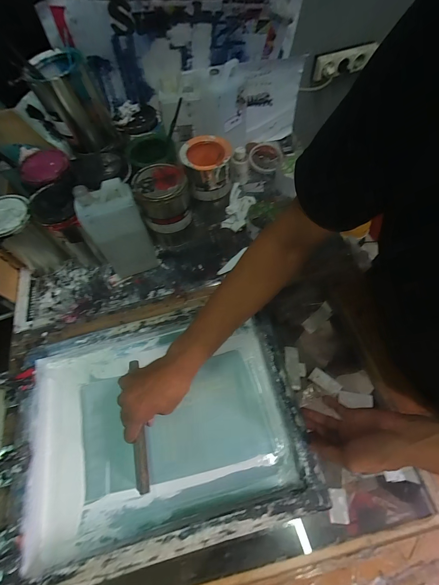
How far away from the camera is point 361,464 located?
31.5cm

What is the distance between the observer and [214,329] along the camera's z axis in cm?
36.9

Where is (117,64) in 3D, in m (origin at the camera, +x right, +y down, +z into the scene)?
(-0.213, -0.473, 0.549)

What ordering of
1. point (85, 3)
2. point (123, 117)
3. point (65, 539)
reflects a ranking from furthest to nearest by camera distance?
point (123, 117) > point (85, 3) > point (65, 539)

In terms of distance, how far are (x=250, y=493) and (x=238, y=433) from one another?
0.083 m

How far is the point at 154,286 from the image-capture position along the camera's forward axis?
0.587 metres

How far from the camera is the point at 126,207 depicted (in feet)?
1.443

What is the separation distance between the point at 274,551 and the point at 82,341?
0.456m

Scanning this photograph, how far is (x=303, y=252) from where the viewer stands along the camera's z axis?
350 mm

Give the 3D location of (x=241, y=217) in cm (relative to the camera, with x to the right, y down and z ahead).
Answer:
(5.1, -17.6, 62.4)

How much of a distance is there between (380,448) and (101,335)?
1.526 ft

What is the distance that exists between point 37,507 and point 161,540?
0.645 feet

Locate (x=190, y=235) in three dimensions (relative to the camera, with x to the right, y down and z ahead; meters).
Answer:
(-0.071, -0.137, 0.643)

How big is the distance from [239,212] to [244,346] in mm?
313

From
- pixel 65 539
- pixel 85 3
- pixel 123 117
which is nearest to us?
pixel 65 539

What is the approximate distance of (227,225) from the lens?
0.641 meters

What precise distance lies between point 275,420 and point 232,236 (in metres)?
0.401

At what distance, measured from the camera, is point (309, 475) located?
383 mm

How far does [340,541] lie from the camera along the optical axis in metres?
0.383

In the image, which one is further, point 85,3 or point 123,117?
point 123,117

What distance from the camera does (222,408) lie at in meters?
0.468

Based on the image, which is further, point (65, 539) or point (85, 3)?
point (85, 3)
